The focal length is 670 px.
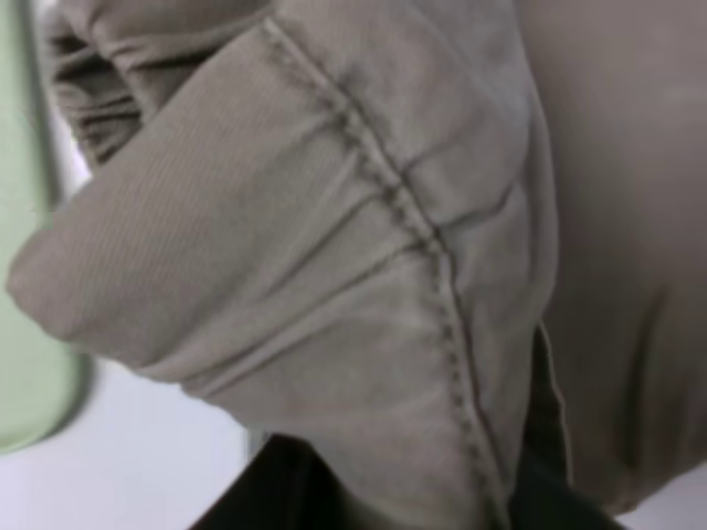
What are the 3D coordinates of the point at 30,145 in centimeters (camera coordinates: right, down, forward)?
(-13.1, -4.8, 27.7)

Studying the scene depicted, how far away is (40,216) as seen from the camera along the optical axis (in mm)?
279

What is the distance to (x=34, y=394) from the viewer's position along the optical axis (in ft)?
0.930

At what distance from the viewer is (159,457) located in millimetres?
293

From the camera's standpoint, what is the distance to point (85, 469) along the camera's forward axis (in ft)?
0.953

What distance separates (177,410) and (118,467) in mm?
35

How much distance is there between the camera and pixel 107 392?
289 millimetres

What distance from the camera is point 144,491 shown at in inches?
11.57

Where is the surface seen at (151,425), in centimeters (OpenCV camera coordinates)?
(-8.6, 7.1, 29.2)

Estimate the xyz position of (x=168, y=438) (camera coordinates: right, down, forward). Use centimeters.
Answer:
(-7.9, 7.7, 29.3)

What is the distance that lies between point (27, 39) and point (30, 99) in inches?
0.94

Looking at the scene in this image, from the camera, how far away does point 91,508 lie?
0.292 meters

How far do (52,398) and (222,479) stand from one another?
80mm

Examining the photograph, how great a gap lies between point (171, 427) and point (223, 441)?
2.3cm

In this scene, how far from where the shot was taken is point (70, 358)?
0.285 meters

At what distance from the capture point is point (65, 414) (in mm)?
286
